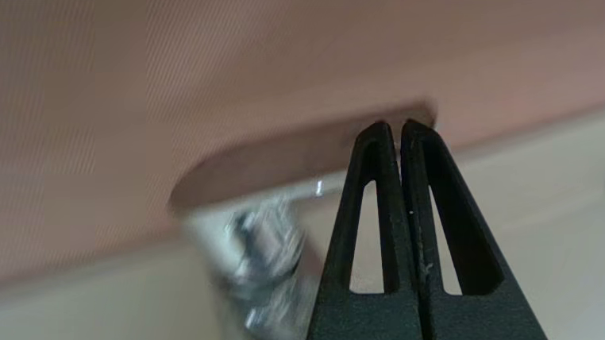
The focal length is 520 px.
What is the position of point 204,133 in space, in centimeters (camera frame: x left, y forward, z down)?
(4.9, 26.8, -1.9)

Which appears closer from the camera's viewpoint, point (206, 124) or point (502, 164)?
point (206, 124)

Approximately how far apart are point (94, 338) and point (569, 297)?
29.2cm

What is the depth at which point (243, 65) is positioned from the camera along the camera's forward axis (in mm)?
253

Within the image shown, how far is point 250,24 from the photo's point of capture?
242 millimetres

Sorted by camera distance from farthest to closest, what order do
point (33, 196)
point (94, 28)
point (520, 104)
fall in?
point (520, 104), point (33, 196), point (94, 28)

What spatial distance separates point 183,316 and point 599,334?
0.254 meters

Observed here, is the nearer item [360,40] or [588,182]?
[360,40]

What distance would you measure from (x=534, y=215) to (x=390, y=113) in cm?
14.7

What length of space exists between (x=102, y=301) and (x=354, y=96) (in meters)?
0.181

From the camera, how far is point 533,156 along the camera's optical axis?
33.0cm

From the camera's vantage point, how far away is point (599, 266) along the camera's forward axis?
1.085 ft

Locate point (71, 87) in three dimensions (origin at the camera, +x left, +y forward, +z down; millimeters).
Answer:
(99, 233, -36)

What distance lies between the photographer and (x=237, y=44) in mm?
246

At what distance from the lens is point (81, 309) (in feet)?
0.980

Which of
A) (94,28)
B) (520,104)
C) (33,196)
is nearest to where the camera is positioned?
(94,28)

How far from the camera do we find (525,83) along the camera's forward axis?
313mm

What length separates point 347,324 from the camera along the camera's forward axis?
0.078m

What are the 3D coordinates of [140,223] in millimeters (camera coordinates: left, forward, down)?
(86, 288, 29)

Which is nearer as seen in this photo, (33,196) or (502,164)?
(33,196)

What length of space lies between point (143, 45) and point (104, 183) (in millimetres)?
76

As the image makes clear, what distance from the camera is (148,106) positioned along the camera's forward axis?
0.251 m

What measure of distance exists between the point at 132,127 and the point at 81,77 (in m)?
0.033
